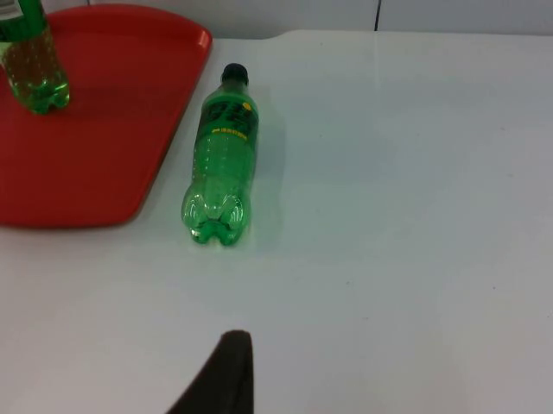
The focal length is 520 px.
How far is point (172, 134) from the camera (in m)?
0.589
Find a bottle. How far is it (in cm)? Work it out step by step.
Pixel: (216, 204)
Edge pixels: (194, 151), (254, 156)
Span in the image = sqrt((254 - 194)^2 + (156 - 151)^2) = 60 px
Actual span ≈ 5.8 cm
Distance from the camera = focal length * actual span / span in the image = 520 * 5.8 / 60 = 50.3 cm
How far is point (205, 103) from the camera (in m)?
0.544
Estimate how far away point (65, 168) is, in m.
0.553
